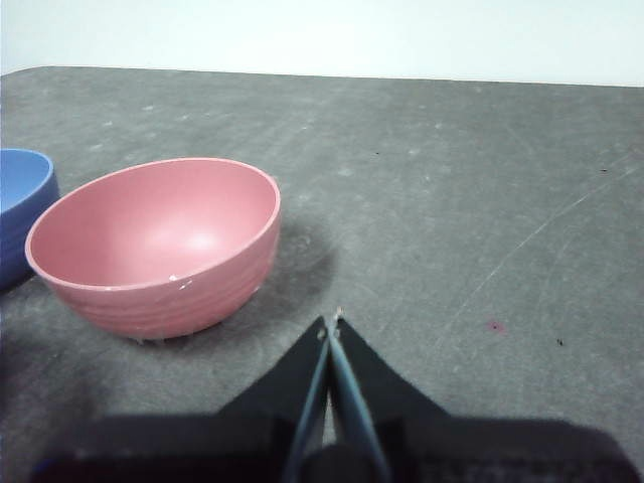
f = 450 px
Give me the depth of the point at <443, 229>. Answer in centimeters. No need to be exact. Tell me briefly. Measured from the camera, the point at <443, 229> is 38 cm away.
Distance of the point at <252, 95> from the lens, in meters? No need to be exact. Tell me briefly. The point at <252, 95> appears at a camera distance of 0.71 m.
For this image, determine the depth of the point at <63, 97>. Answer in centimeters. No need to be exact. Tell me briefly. The depth of the point at <63, 97> is 74 cm.
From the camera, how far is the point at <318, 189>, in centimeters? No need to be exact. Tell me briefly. From the lens, the point at <318, 189> is about 45 cm away.
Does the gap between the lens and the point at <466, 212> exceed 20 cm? yes
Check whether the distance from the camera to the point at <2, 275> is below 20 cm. no
